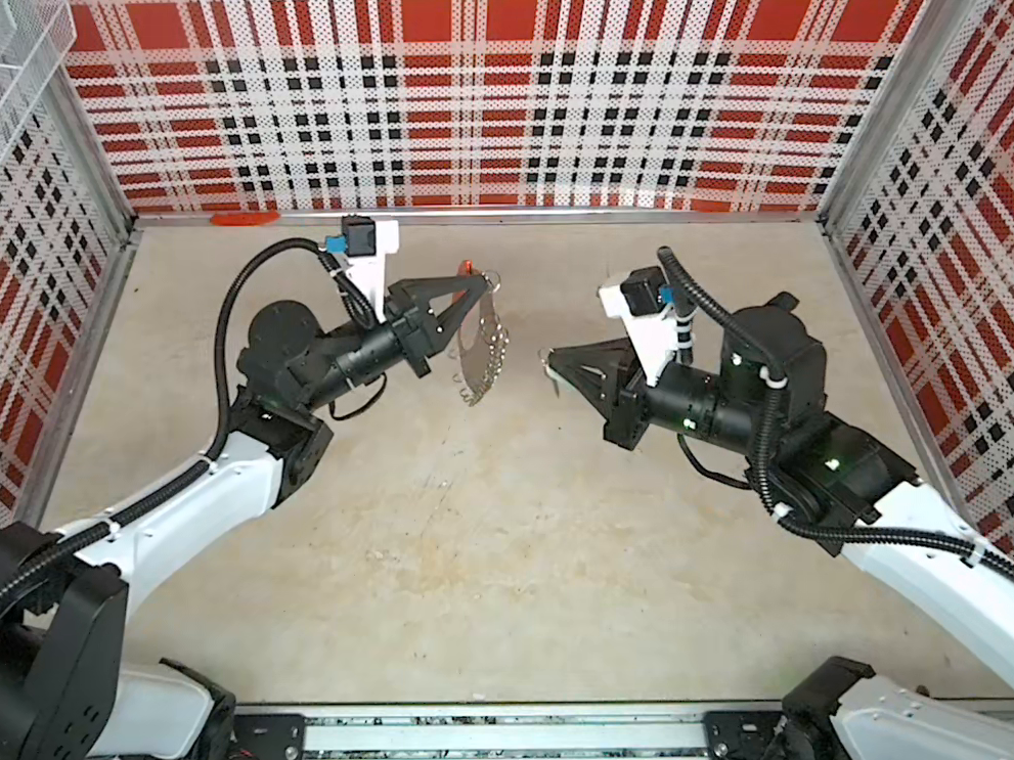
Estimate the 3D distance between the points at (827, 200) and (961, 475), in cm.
47.9
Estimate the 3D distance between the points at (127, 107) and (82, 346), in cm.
36.8
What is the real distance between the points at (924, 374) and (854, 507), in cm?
67.2
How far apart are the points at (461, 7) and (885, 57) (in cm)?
60.3
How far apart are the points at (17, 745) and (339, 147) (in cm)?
92.2
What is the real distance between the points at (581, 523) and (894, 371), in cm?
56.0
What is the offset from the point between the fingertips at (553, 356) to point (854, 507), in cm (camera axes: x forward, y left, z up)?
-19.4, -17.6, -8.5
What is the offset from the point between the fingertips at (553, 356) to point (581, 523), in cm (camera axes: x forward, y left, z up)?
20.7, -6.4, -22.0
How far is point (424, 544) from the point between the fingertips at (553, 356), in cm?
33.2
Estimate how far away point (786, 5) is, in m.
1.00
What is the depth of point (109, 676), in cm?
45.9
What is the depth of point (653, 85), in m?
1.12
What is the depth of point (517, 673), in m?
0.81
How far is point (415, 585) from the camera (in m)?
0.86
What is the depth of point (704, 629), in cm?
82.8
